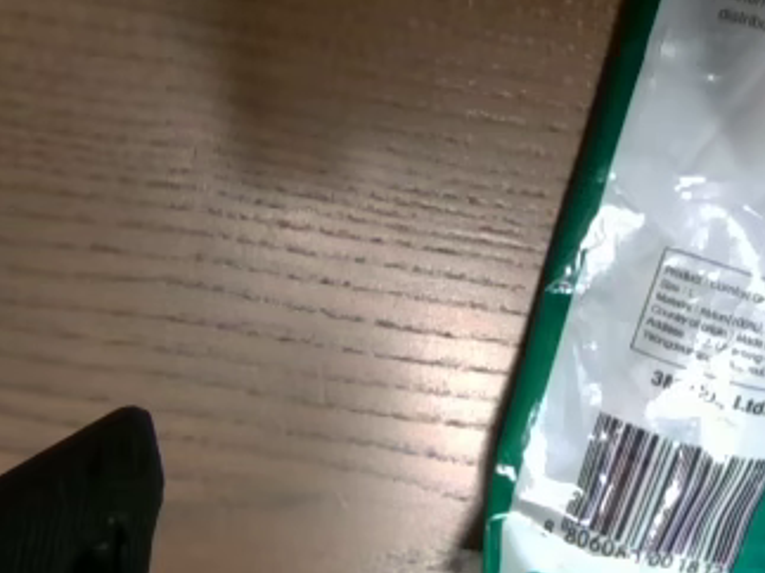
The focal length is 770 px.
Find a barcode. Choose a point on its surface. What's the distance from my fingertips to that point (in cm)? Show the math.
Where the fingertips would meet: at (466, 453), depth: about 9.5 cm
Barcode: at (666, 500), depth: about 15.2 cm
Forward = object depth - fingertip depth = 15.2 - 9.5 = 5.7 cm
Right of the fingertips: about 3.9 cm
Down from the fingertips: about 3.0 cm
Straight-line distance = sqrt(forward^2 + right^2 + down^2) = sqrt(5.7^2 + 3.9^2 + 3.0^2) = 7.5 cm
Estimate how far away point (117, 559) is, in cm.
8.8
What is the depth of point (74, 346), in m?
0.15
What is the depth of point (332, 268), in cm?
14.6
